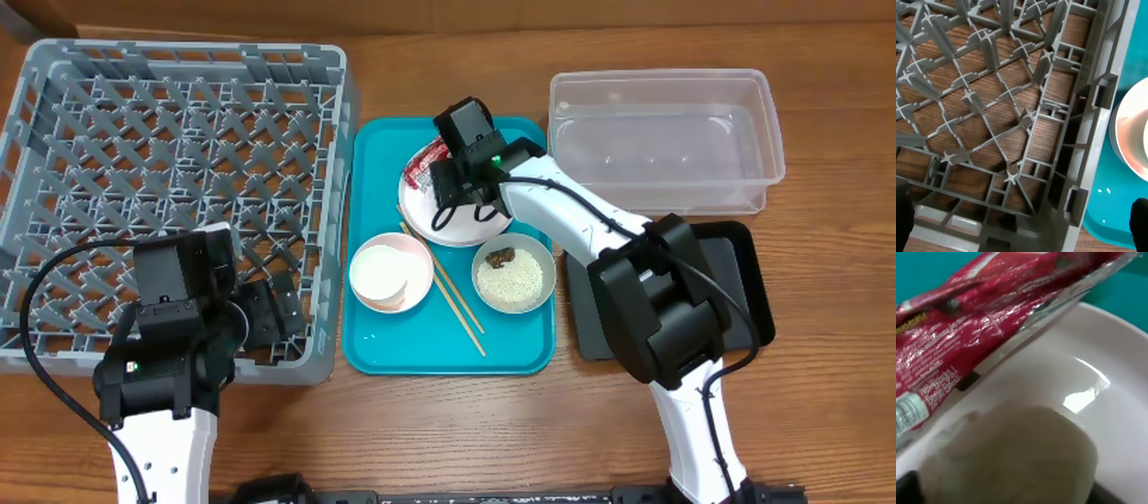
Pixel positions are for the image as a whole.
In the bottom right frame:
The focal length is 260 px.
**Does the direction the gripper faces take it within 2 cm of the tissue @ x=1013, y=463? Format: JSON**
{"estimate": true}

